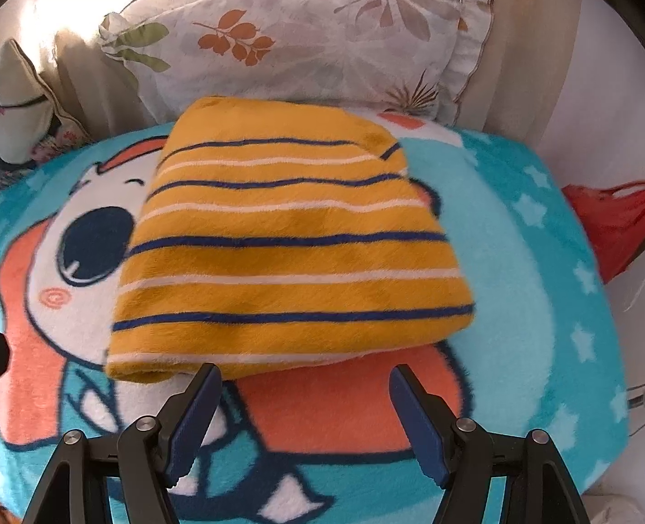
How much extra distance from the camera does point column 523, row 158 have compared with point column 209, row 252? 0.197 m.
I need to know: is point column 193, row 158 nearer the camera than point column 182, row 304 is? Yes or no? No.
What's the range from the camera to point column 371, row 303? 0.140 m.
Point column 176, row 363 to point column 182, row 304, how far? 0.030 m.
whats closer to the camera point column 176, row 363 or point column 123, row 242 Point column 176, row 363.
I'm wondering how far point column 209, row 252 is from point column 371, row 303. 0.088 m.
